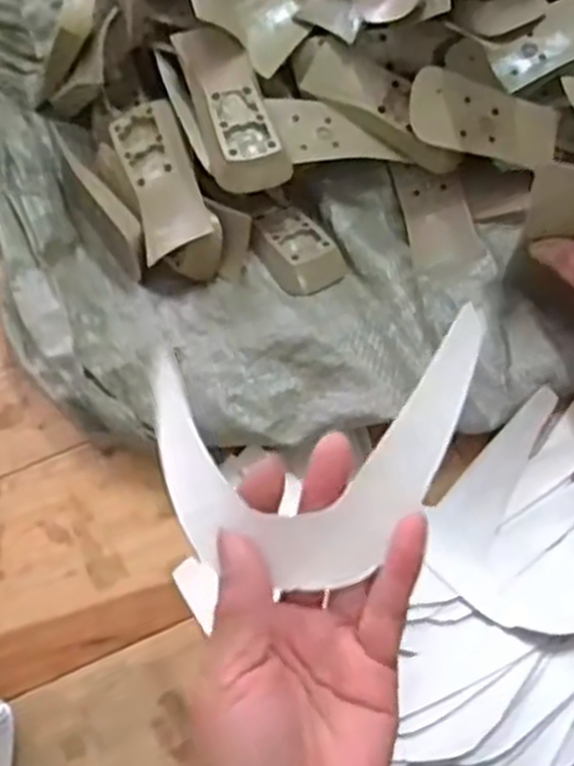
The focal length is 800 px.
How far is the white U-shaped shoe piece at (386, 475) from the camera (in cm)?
31.7
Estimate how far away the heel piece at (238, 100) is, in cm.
46.9
